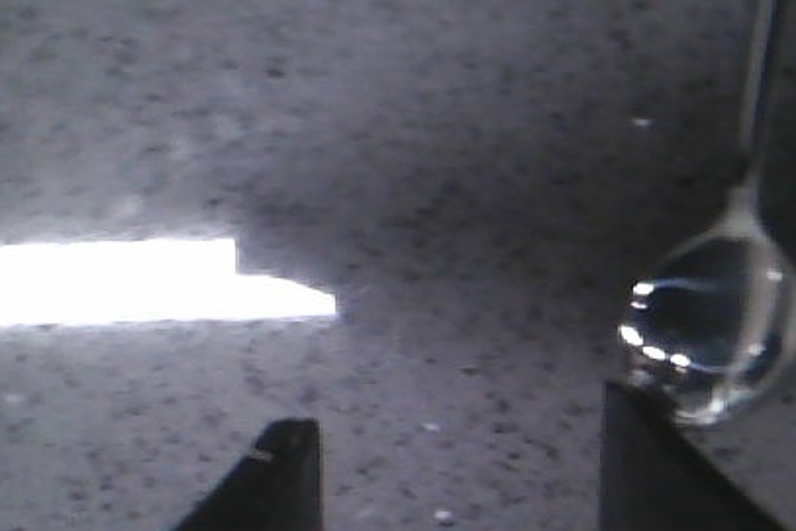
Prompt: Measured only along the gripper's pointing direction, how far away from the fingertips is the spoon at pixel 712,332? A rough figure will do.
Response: 0.08 m

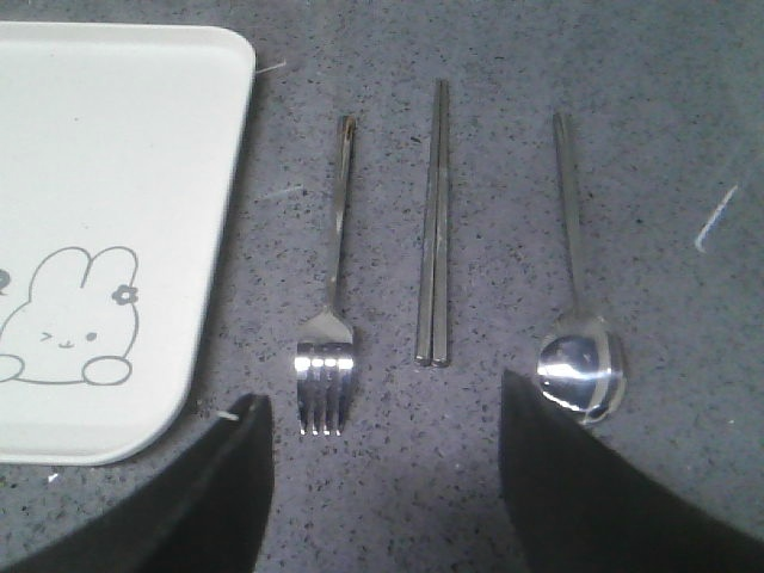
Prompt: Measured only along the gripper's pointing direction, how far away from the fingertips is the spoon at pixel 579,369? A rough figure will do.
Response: 0.13 m

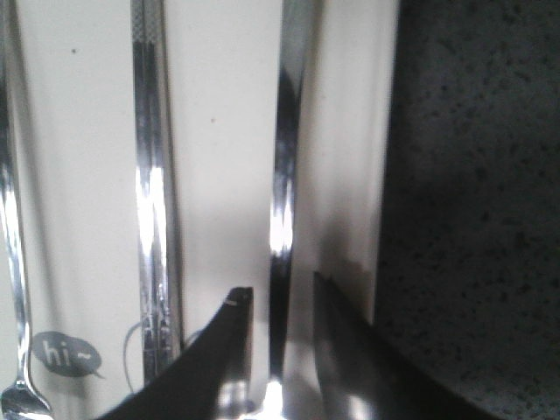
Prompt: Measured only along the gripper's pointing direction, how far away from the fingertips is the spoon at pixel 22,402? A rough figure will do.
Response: 0.03 m

